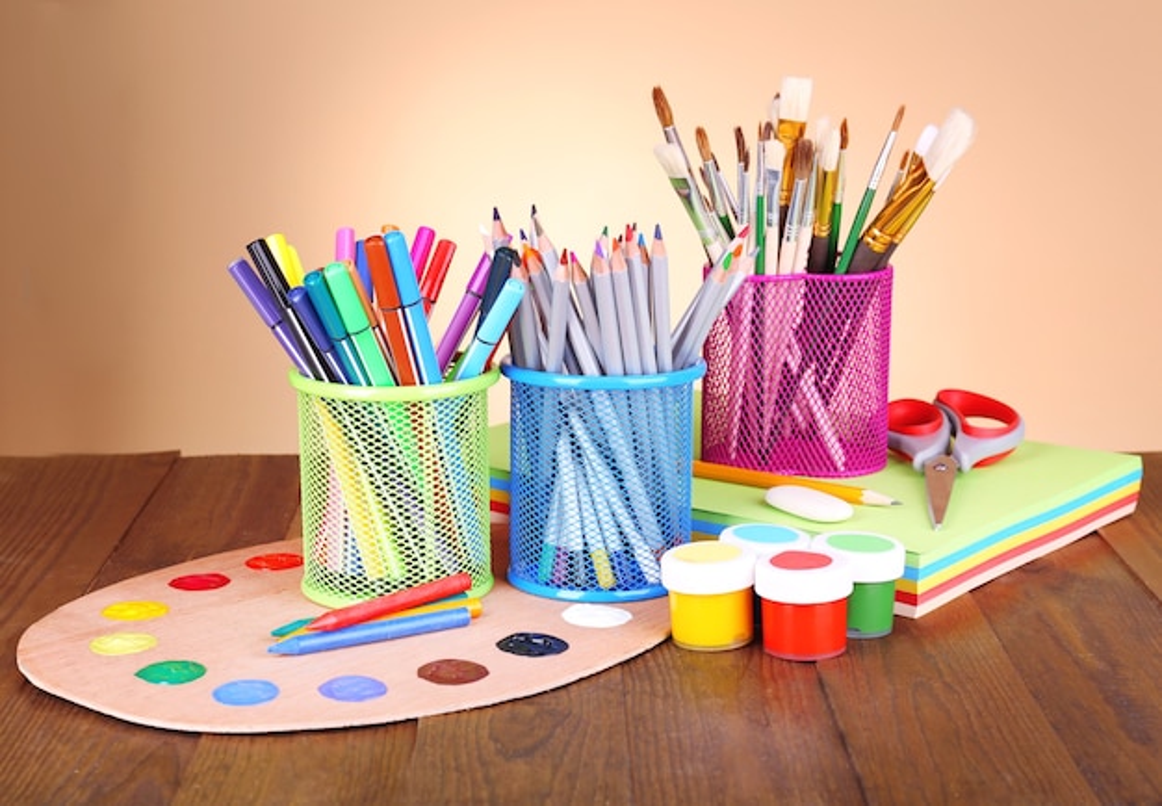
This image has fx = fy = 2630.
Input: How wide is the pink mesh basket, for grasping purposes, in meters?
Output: 0.10 m
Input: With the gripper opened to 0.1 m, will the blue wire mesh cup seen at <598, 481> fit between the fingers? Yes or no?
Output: Yes
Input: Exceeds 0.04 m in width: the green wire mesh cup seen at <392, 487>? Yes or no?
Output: Yes
